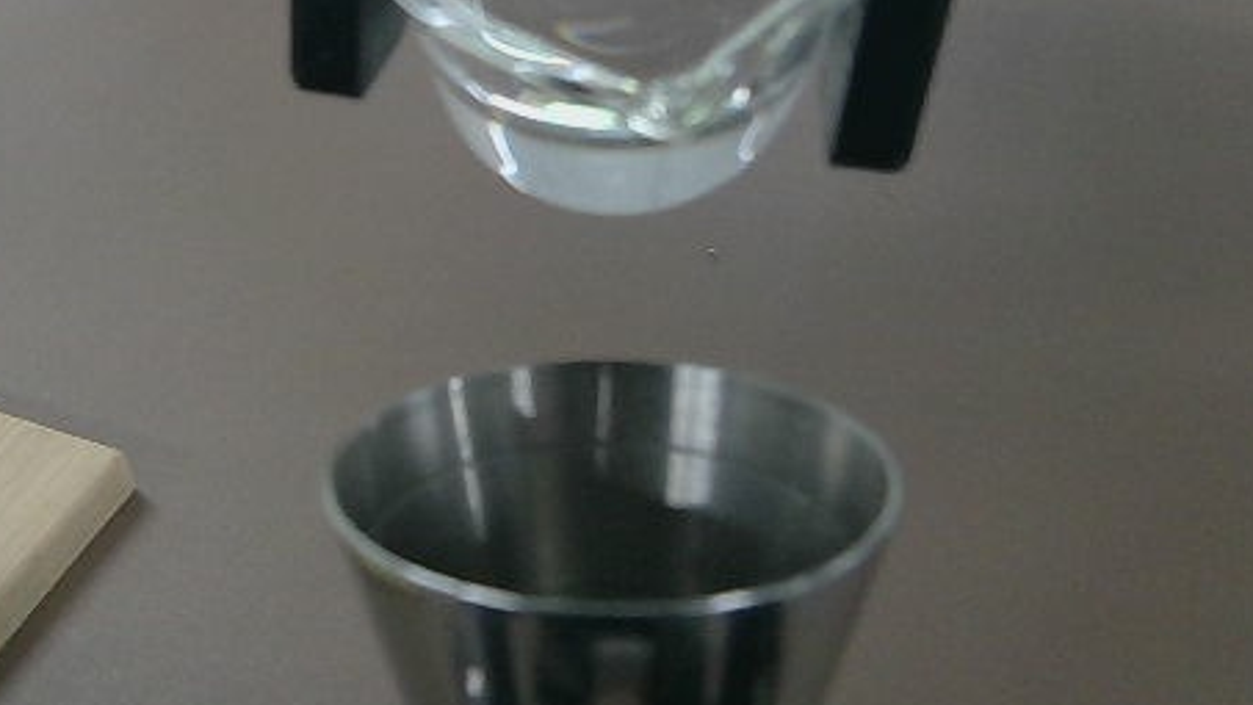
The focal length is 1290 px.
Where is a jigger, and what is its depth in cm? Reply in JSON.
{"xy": [618, 559], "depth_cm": 11.6}
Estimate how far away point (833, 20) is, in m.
0.12
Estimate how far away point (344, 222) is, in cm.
49.9
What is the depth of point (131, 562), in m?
0.37
